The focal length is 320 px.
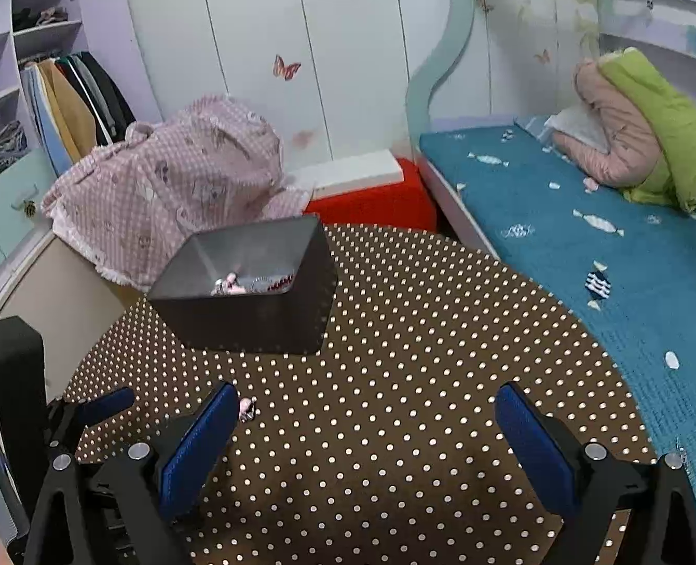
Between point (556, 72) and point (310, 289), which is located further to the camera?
point (556, 72)

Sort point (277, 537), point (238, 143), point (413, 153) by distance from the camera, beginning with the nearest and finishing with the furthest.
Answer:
point (277, 537)
point (238, 143)
point (413, 153)

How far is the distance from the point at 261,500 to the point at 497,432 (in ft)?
0.51

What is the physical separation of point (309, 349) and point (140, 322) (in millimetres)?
235

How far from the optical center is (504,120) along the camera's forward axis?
131.7 centimetres

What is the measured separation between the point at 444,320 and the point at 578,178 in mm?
1081

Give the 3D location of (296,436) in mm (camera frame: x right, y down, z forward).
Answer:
(-36, 103, 196)

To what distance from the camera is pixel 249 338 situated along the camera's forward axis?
0.24m

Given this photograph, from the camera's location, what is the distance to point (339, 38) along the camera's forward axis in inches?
42.39

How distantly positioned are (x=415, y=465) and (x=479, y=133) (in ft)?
4.85

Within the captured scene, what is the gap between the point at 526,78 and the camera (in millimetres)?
1154

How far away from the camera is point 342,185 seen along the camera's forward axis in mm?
1233

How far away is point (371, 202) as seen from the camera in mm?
1232

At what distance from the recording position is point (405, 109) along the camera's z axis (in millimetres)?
1306

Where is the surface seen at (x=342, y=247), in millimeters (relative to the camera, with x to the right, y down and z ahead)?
(-6, -37, 343)

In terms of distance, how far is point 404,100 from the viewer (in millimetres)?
1280

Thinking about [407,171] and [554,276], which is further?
[407,171]

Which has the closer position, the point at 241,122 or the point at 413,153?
the point at 241,122

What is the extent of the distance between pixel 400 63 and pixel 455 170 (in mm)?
600

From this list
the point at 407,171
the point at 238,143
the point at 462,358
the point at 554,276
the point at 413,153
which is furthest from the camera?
the point at 413,153

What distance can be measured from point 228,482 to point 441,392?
160 mm

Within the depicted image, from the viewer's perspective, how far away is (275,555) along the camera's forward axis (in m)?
0.14

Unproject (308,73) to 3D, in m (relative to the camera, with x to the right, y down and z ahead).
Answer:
(-0.186, -0.910, 1.176)
